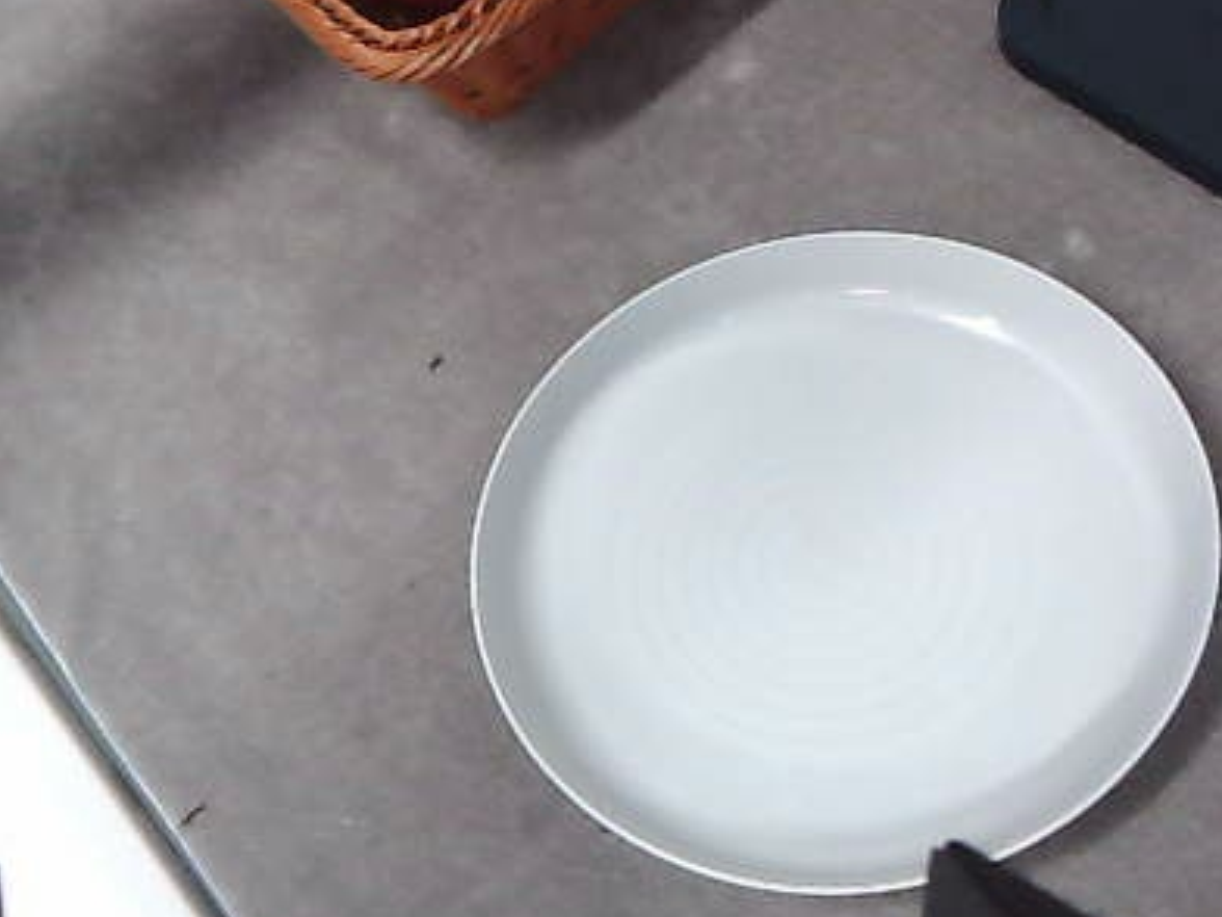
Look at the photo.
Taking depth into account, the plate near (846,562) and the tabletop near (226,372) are 219 millimetres apart.
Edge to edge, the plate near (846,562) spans 187 millimetres.
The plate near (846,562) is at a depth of 373 millimetres.
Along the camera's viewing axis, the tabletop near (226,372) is 476 millimetres out.
